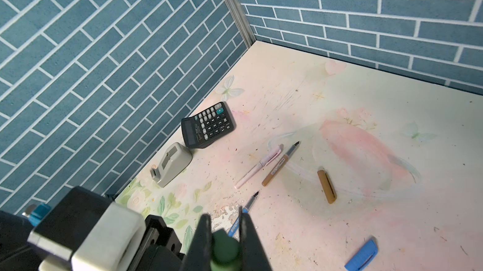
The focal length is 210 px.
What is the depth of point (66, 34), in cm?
49.2
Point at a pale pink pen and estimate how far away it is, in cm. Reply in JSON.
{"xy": [276, 150], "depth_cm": 48.7}
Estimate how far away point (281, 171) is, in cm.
46.1
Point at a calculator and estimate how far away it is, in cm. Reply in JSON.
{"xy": [206, 127], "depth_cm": 61.6}
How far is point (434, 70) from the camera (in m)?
0.406
